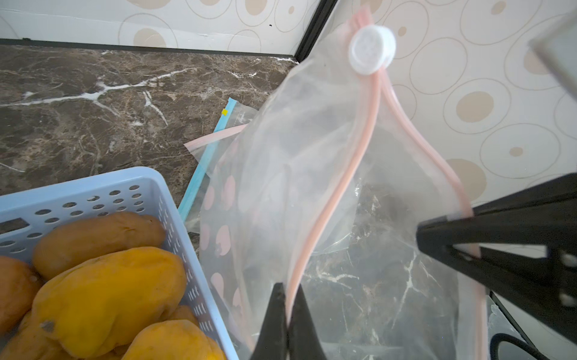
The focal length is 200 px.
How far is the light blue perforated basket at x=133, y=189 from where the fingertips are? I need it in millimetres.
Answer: approx. 182 millimetres
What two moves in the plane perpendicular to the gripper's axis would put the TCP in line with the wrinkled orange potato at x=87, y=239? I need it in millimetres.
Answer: left 163 millimetres, down 28 millimetres
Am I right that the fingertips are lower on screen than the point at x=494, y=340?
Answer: no
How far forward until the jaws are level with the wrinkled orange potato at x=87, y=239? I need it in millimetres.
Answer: approx. 64 millimetres
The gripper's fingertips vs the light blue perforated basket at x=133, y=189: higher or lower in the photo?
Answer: lower
